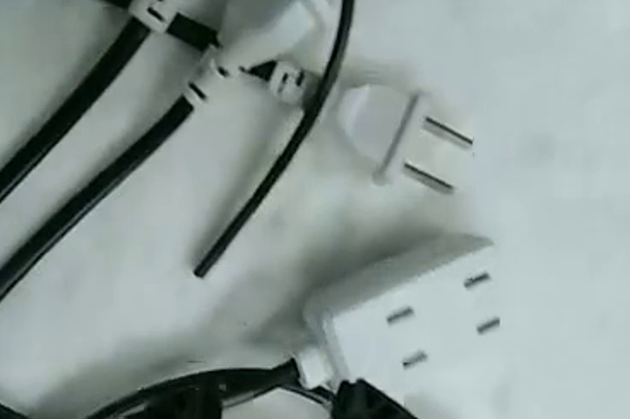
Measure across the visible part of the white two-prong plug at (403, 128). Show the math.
Physical size ~ 2.1 cm
Edge pixels: (397, 177), (409, 92)
Size in pixels = sqrt((409 - 397)**2 + (177 - 92)**2) = 86 px
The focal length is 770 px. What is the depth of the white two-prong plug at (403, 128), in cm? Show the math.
Distance = focal length * physical size / size in pixels = 770 * 2.1 / 86 = 18.8 cm
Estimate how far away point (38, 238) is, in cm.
18.8
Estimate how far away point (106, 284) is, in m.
0.196
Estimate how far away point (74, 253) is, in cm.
19.3
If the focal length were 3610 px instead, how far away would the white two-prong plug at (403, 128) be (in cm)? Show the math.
Distance = focal length * physical size / size in pixels = 3610 * 2.1 / 86 = 88.2 cm
